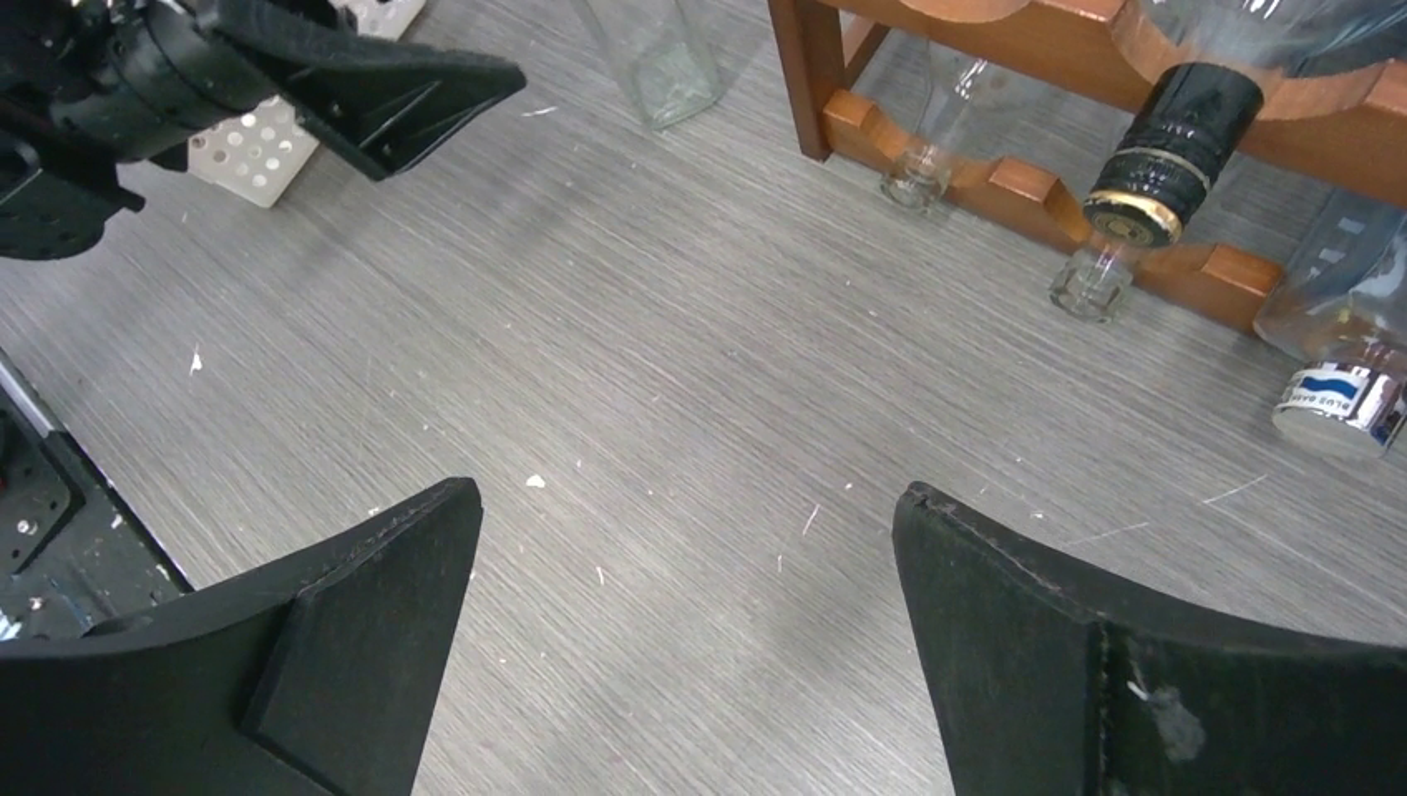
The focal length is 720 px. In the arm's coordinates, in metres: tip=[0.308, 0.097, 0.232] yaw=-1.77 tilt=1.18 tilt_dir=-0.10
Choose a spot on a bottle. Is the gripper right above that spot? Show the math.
Bottle: pixel (1253, 42)
Going straight down, the gripper lands at: (791, 567)
Error right in the image ≈ 0.155 m
Error up in the image ≈ 0.131 m
Image right, in the arm's axes = (cos(yaw), sin(yaw)) = (cos(-1.77), sin(-1.77)) = (-0.198, -0.980)
Image up, in the arm's axes = (-sin(yaw), cos(yaw)) = (0.980, -0.198)
Move = error right × image right + error up × image up = 0.155 × (-0.198, -0.980) + 0.131 × (0.980, -0.198) = (0.098, -0.178) m
Target = tip + move = (0.308, 0.097) + (0.098, -0.178) = (0.406, -0.081) m
Distance to move = √(0.098² + (-0.178)²) = 0.203 m
Lined up (within 0.02 m)? 0.203 ≥ 0.02, so no
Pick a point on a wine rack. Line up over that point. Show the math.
Wine rack: pixel (1087, 45)
Going straight down, the gripper lands at: (791, 567)
Error right in the image ≈ 0.119 m
Error up in the image ≈ 0.153 m
Image right, in the arm's axes = (cos(yaw), sin(yaw)) = (cos(-1.77), sin(-1.77)) = (-0.198, -0.980)
Image up, in the arm's axes = (-sin(yaw), cos(yaw)) = (0.980, -0.198)
Move = error right × image right + error up × image up = 0.119 × (-0.198, -0.980) + 0.153 × (0.980, -0.198) = (0.126, -0.147) m
Target = tip + move = (0.308, 0.097) + (0.126, -0.147) = (0.434, -0.050) m
Distance to move = √(0.126² + (-0.147)²) = 0.194 m
Already lined up (within 0.02 m)? 0.194 ≥ 0.02, so no
